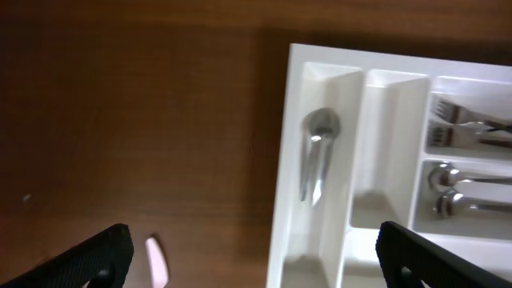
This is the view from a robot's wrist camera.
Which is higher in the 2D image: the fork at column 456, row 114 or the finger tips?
the fork at column 456, row 114

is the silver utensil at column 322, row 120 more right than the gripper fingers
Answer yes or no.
yes

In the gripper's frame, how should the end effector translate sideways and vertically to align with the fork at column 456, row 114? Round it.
28 cm right, 5 cm down

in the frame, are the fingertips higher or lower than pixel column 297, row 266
higher

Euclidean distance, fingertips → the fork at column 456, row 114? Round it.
39 cm

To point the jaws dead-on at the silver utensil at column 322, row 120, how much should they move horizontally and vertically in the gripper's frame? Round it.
9 cm right, 5 cm down

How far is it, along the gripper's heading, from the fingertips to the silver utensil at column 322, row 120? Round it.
26 cm

